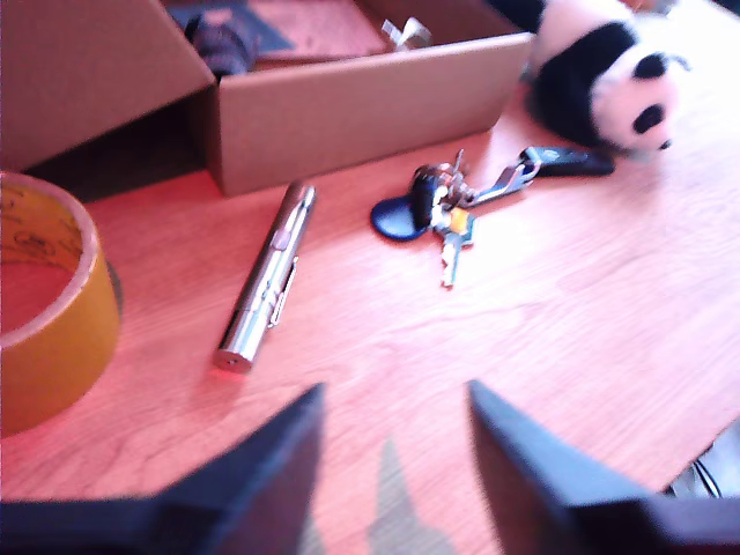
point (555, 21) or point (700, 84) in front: Point (555, 21)
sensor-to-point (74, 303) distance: 6.7 inches
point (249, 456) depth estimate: 3.7 inches
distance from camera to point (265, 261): 9.4 inches
